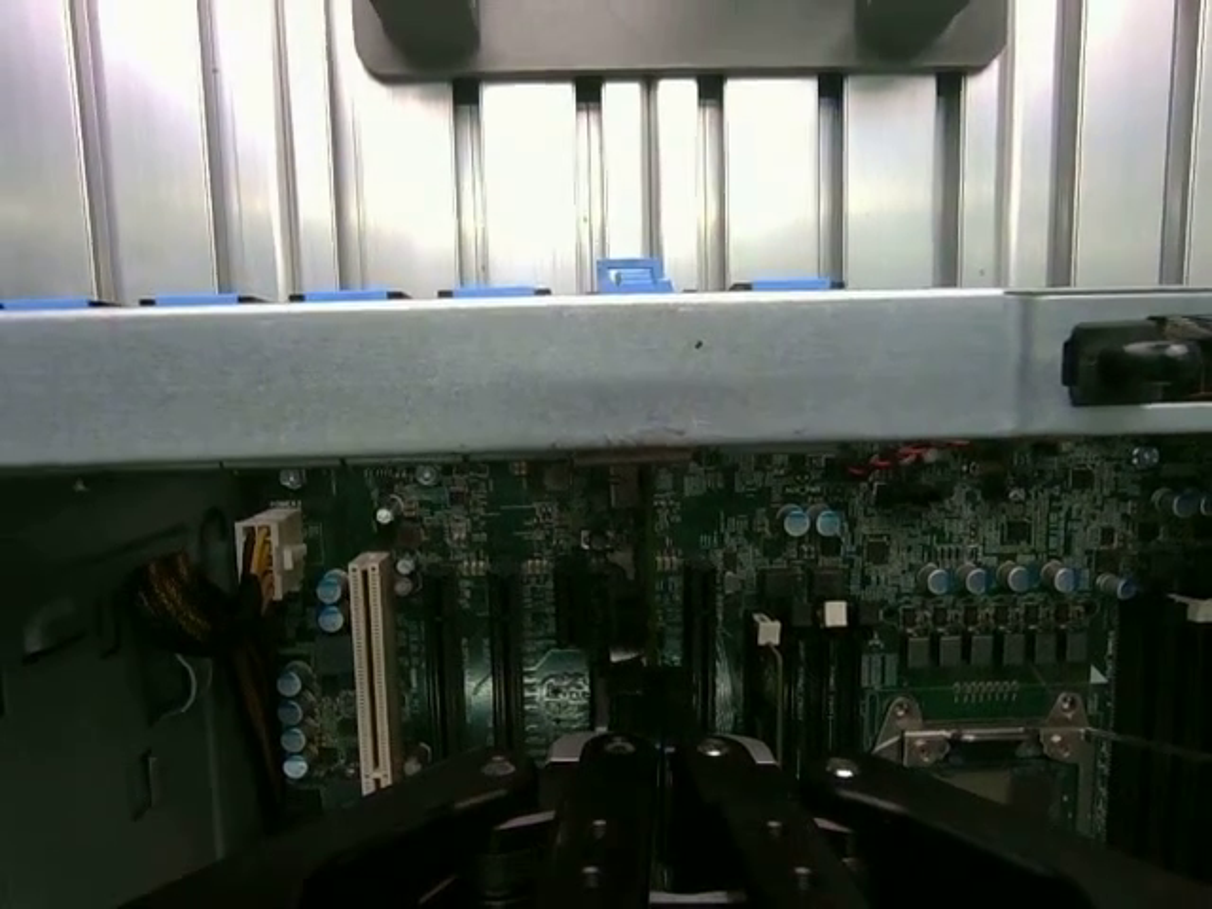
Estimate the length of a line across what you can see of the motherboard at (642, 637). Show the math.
Real size ≈ 27.1 cm
Edge pixels: (279, 637), (1114, 637)
Size in the image = 1114 − 279 = 835 px
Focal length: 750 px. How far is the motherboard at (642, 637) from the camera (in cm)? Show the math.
Distance = focal length × real size / size in the image = 750 × 27.1 / 835 = 24.3 cm
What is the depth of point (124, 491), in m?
0.172
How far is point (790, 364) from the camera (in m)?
0.082
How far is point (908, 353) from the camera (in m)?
0.082
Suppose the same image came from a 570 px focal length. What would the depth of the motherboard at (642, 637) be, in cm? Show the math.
Distance = focal length × real size / size in the image = 570 × 27.1 / 835 = 18.5 cm
